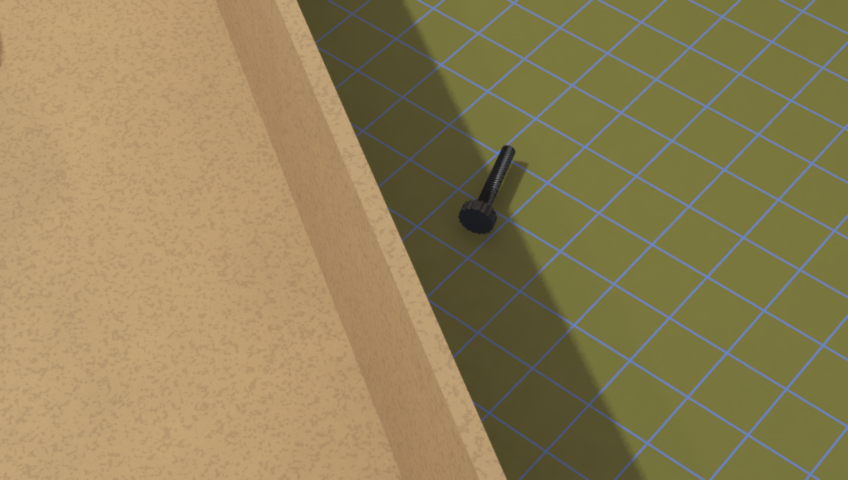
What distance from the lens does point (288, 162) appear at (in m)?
0.418

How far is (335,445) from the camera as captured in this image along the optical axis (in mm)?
378

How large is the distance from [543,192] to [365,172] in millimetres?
106

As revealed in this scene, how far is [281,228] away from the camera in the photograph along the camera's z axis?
1.379 ft

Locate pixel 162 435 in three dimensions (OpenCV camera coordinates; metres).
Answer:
(-0.061, 0.046, 0.380)

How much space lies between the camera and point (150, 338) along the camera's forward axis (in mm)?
398

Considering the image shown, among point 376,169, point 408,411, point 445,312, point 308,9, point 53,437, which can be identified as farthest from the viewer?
point 308,9

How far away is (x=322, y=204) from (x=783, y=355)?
0.118m

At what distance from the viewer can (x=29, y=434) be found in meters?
0.380

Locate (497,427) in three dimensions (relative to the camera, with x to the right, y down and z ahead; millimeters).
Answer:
(17, 44, 384)

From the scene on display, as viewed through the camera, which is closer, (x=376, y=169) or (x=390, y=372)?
(x=390, y=372)

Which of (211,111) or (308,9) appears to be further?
(308,9)

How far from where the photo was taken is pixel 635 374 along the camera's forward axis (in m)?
0.393

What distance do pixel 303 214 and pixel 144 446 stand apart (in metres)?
0.075

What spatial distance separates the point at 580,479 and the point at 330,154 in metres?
0.096

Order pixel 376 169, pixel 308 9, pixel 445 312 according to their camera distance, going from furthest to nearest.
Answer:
pixel 308 9 > pixel 376 169 > pixel 445 312

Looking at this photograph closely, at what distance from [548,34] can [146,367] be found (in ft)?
0.518

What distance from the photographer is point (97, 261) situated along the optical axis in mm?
414

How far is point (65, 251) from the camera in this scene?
41.6 cm

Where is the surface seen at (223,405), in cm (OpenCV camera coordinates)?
(-4.7, 3.9, 38.5)

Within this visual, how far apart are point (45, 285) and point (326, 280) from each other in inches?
2.79

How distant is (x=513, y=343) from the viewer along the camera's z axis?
400mm
